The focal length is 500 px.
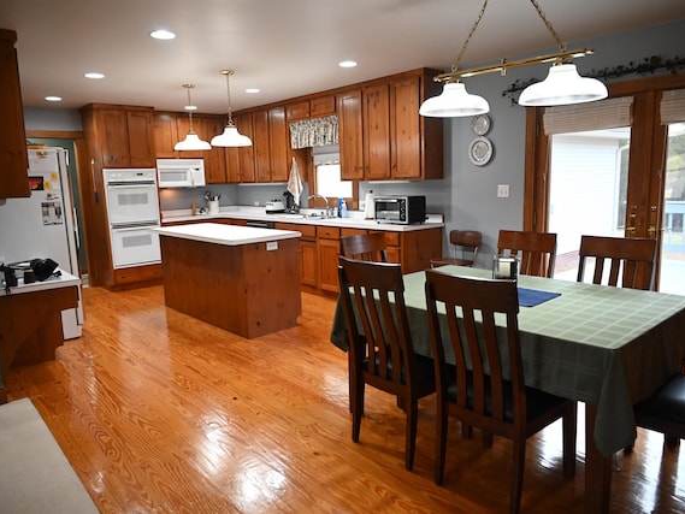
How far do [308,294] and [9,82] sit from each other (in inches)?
143

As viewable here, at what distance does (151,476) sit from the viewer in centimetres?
239

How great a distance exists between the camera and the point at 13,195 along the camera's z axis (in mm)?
3370

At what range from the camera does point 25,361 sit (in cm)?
397

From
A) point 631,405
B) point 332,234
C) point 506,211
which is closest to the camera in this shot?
point 631,405

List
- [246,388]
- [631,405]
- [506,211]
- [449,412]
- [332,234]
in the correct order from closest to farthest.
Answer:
[631,405] → [449,412] → [246,388] → [506,211] → [332,234]

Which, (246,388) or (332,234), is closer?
(246,388)

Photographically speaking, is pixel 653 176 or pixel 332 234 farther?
pixel 332 234

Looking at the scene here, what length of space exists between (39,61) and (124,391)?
289 centimetres

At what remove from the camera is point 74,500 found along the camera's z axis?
2.26 meters

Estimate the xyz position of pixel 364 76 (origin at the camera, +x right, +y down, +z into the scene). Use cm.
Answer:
(23, -189, 519)

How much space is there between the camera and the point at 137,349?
422 centimetres

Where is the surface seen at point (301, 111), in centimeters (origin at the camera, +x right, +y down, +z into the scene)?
(-53, -187, 638)

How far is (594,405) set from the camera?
5.95 ft

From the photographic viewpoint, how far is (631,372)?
1.82 metres

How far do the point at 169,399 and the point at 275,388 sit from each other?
687 millimetres

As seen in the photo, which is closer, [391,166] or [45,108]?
[391,166]

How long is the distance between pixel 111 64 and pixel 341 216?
118 inches

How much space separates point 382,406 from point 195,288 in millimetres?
2690

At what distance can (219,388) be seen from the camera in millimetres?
3396

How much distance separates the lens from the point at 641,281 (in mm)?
2752

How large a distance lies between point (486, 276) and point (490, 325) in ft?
3.96

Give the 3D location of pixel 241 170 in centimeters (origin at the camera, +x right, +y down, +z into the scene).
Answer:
(-156, -134, 764)
